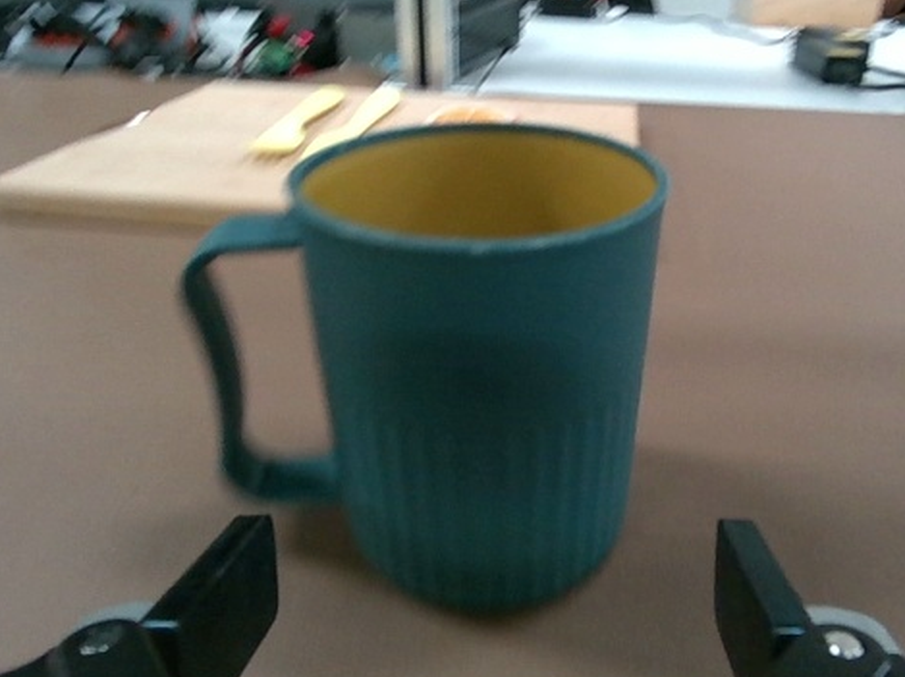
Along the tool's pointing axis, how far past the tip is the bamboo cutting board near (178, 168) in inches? approximately 9.8 inches
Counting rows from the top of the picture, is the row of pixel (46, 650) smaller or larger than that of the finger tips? larger
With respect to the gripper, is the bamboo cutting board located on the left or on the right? left
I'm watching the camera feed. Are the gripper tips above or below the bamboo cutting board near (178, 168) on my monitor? below
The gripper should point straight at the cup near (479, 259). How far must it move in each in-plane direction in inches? left: 0.0 inches, then up: 2.7 inches
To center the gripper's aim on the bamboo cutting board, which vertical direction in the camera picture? up
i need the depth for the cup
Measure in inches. approximately 5.3 inches
